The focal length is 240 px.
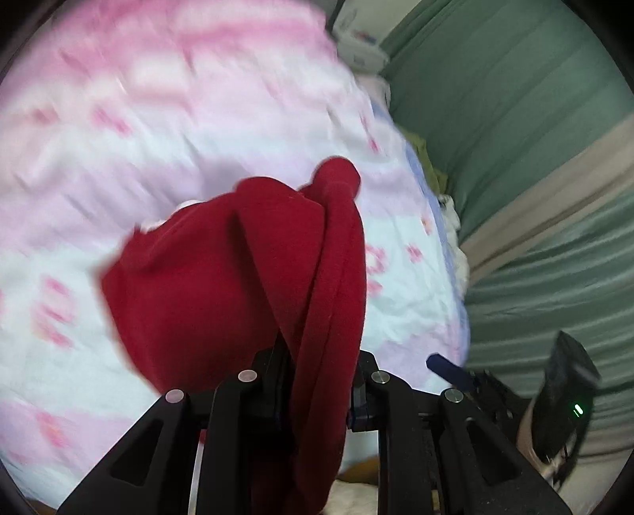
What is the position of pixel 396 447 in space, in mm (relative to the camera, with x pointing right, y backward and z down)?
(20, -44, 42)

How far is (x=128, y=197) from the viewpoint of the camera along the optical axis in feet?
0.849

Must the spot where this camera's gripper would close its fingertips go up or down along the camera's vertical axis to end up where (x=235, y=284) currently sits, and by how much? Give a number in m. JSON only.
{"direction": "up", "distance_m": 0.026}

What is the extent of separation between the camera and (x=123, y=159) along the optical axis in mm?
239

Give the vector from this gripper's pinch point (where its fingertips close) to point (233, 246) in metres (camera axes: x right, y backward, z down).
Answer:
(-0.048, -0.008, -0.048)

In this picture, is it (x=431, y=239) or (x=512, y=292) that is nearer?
(x=431, y=239)

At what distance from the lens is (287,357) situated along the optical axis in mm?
87

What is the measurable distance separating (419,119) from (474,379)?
1720mm

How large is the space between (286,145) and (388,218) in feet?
0.911

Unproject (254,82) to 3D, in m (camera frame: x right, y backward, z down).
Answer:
(-0.115, -0.360, -0.362)

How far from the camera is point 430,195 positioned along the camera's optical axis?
69.4cm

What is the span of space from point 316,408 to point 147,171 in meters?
0.353

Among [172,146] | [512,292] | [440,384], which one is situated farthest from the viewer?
[512,292]

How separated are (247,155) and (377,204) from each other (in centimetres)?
30.6

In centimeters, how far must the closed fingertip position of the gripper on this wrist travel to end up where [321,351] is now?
5.5

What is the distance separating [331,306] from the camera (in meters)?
0.081

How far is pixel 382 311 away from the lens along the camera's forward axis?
46.2 centimetres

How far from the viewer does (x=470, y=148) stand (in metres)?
1.092

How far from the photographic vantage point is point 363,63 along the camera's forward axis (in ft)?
4.510

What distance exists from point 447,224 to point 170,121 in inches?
53.79

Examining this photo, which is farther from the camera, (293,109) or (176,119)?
(293,109)

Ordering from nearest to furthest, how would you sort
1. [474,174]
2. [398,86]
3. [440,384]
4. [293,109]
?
[293,109], [440,384], [474,174], [398,86]

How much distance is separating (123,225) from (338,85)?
0.535m

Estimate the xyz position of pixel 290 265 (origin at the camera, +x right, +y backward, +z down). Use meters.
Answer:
(-0.009, -0.094, -0.002)

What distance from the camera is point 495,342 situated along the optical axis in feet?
3.521

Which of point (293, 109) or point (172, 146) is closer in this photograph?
point (172, 146)

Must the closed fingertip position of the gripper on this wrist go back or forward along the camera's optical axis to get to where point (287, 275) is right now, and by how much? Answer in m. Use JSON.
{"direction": "back", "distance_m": 0.037}
